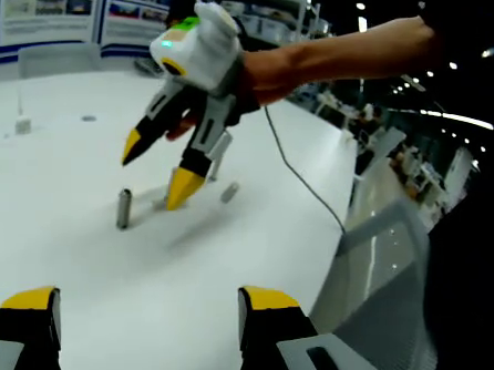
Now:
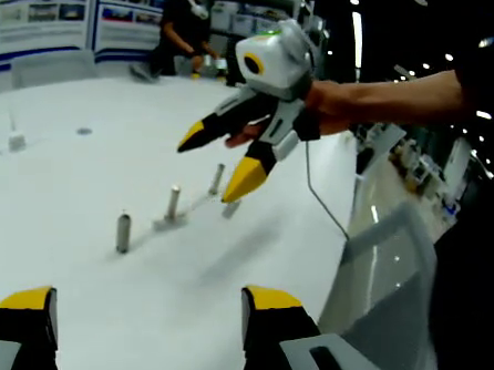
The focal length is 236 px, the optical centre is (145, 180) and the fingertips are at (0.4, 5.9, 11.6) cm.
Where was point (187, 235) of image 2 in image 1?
[186, 214]
